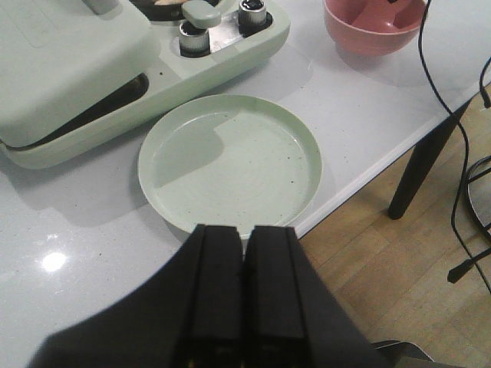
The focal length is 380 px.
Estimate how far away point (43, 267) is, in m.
0.328
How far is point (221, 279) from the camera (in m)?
0.086
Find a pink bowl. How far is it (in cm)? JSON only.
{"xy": [369, 34], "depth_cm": 44.9}
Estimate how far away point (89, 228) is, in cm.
35.0
